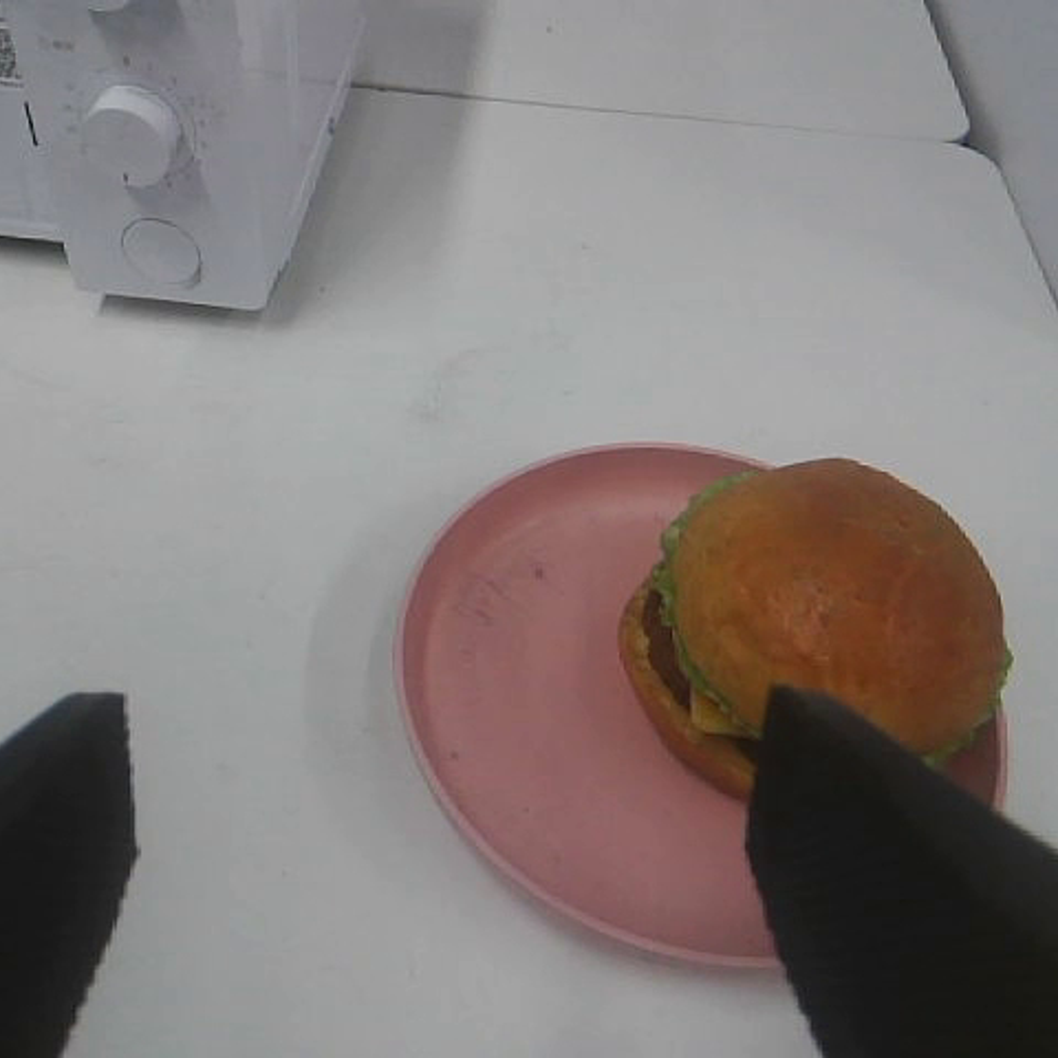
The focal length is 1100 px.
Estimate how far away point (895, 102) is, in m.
0.710
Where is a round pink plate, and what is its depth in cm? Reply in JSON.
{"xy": [530, 640], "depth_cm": 41.8}
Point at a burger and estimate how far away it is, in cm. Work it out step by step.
Pixel: (827, 607)
Endpoints: (624, 654), (998, 592)
Size in the image = √((998 - 624)² + (654 - 592)²) = 379 px
Actual size ≈ 12.1 cm
Depth = focal length × actual size / size in the image = 1100 × 12.1 / 379 = 35.1 cm
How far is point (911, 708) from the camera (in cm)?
32.5
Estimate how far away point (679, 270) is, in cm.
58.8
